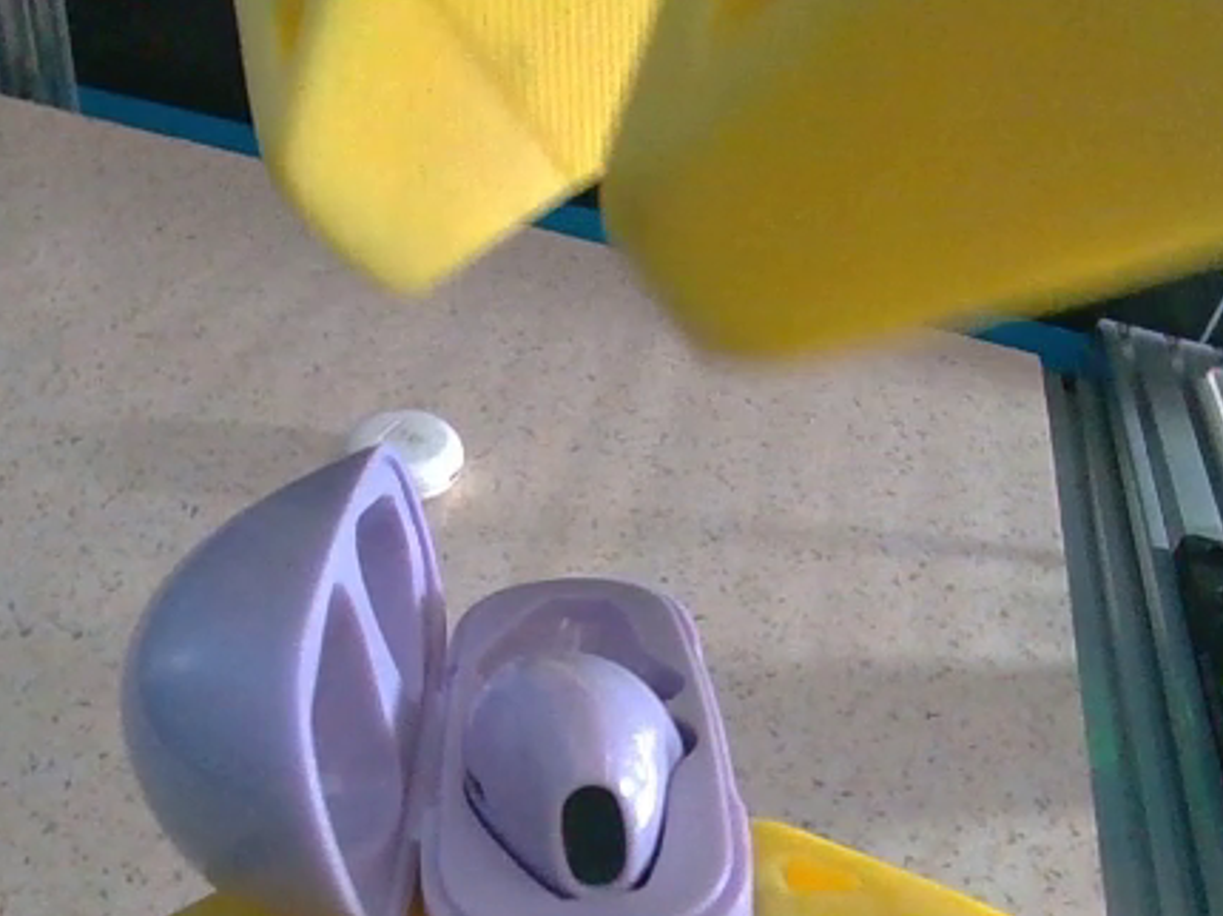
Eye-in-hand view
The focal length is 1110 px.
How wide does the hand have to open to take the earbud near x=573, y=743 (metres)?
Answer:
~0.013 metres.
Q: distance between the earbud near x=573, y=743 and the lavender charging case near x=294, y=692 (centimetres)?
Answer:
~1.6 centimetres.
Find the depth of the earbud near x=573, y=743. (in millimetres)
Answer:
~63 millimetres.
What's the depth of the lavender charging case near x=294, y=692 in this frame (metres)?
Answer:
~0.058 metres.
